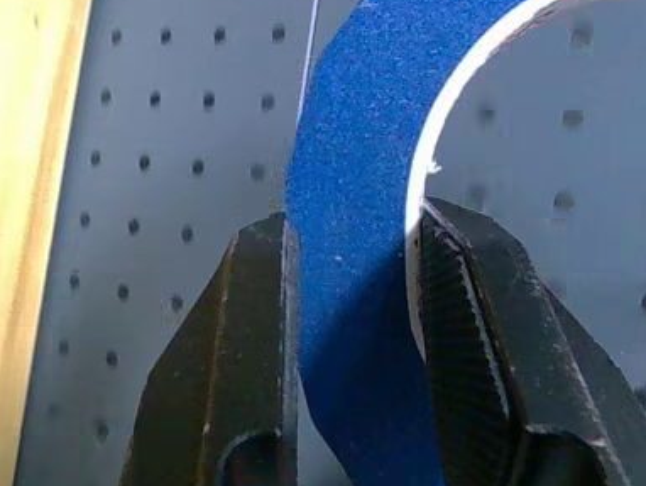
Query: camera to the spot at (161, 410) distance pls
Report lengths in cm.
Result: roughly 6.5 cm
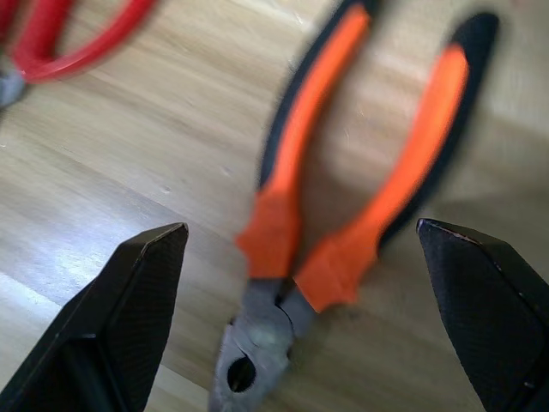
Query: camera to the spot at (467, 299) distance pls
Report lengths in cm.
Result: roughly 7.7 cm
